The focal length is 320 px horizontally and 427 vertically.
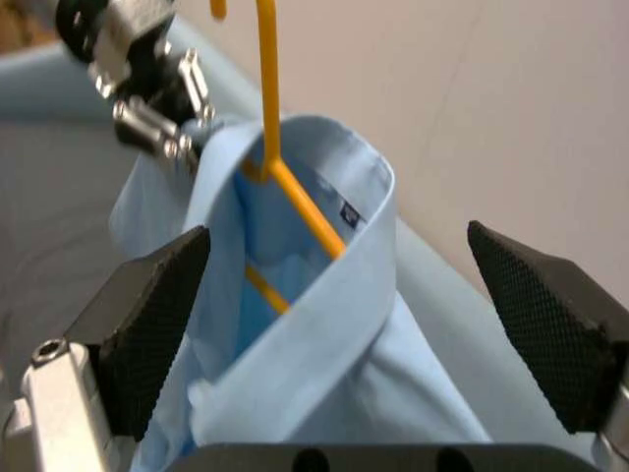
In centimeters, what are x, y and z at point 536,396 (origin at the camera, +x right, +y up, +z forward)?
(40.4, -21.7, 56.8)

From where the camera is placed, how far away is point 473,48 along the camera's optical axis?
2.127 feet

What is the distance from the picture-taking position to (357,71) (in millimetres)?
821

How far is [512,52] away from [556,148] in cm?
16.0

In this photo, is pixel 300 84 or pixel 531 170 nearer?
pixel 531 170

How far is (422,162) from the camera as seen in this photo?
29.64 inches

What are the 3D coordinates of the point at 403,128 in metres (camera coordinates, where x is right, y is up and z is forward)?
(0.218, 0.193, 0.760)

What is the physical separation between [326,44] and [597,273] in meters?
0.713

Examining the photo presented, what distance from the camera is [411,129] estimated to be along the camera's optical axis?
0.748m

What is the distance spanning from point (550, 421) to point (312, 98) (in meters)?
0.790

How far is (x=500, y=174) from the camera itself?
650mm

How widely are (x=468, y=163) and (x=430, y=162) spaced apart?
0.081m

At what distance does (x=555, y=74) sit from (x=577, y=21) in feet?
0.211

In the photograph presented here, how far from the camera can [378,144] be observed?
805 millimetres

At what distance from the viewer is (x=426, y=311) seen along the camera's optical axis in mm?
690

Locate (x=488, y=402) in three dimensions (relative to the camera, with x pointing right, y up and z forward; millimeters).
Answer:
(344, -242, 613)

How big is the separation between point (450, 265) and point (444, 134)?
225mm

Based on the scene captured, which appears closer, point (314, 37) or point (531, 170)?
point (531, 170)

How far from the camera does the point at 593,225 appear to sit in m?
0.560

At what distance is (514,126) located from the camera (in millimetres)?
622

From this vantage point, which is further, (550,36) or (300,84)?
(300,84)
